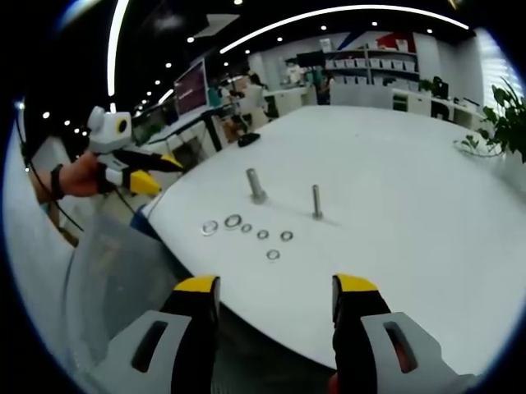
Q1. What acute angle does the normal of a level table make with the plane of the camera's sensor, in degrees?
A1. 35°

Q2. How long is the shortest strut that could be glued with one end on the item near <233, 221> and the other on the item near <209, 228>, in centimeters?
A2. 1.3 centimetres

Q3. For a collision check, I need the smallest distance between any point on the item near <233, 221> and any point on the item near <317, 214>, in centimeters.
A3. 13.0 centimetres

